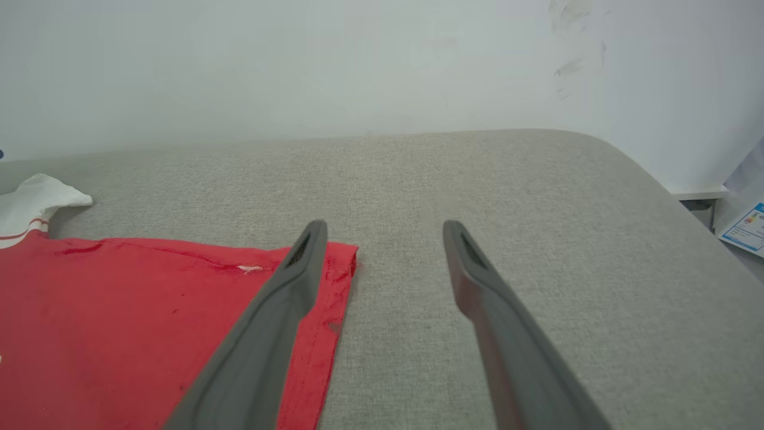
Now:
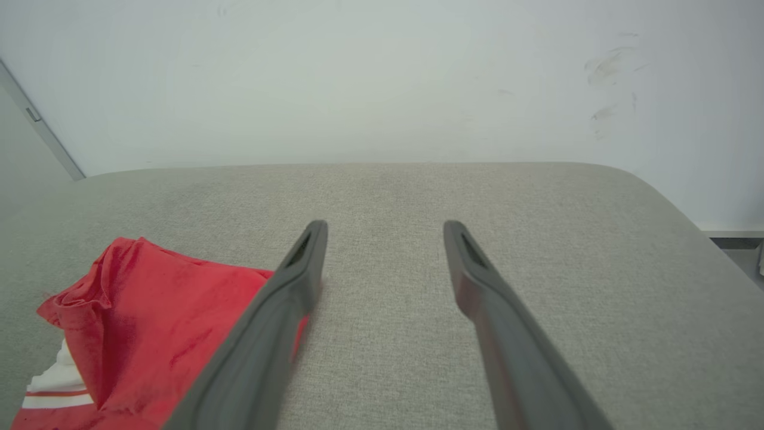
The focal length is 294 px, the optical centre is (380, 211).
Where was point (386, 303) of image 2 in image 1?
hidden
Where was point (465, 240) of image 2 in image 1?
on the gripper
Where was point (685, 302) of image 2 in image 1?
[701, 336]
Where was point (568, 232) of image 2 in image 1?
[540, 234]
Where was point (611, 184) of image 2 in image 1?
[585, 157]
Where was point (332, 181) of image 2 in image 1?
[225, 173]
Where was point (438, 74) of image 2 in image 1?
[369, 19]
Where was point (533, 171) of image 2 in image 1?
[491, 144]
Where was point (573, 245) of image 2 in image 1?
[548, 256]
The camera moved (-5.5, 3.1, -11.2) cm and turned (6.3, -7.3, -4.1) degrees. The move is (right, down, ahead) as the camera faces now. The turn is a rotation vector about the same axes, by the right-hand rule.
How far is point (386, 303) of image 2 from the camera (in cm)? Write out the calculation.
In image 1: hidden, so can't triangulate
Estimated depth ~ 27.1 cm
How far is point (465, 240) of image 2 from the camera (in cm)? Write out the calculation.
In image 1: it moves with the camera, so can't triangulate
Estimated depth ~ 9.7 cm
